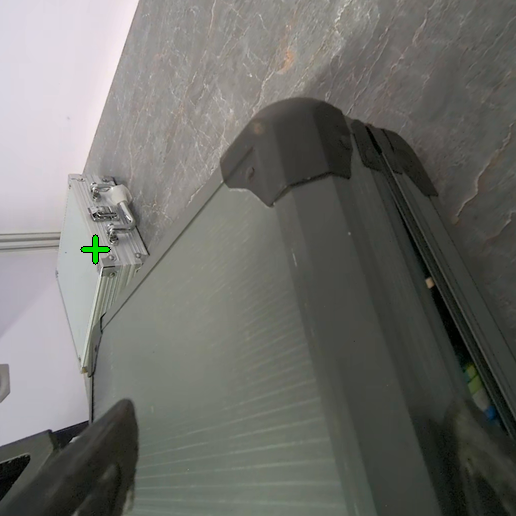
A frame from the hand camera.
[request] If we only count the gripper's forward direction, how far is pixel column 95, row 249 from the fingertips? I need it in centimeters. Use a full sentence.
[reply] The approach depth from the fingertips to pixel column 95, row 249 is about 31.2 cm.
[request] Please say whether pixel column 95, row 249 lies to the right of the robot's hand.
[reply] No
